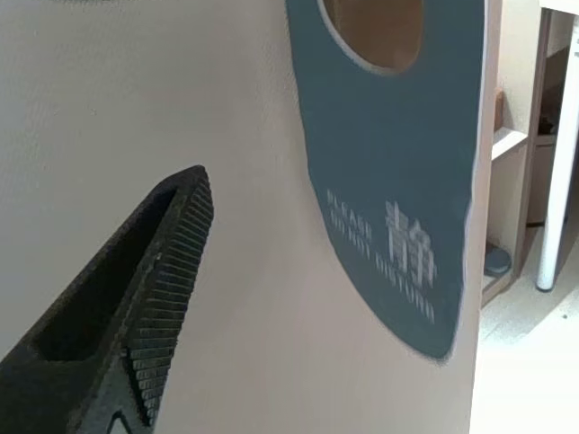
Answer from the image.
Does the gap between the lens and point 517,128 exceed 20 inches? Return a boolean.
True
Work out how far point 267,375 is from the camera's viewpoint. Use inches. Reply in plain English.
I'd say 12.9 inches.
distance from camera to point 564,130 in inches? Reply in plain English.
43.9 inches, roughly.
